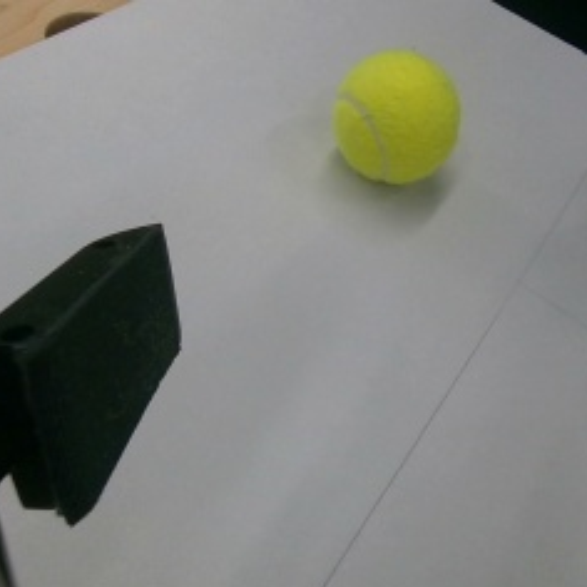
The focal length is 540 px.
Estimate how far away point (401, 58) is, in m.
0.263
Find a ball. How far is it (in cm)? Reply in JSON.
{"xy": [396, 118], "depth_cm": 25.6}
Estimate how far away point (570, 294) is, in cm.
29.1
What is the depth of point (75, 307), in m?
0.069
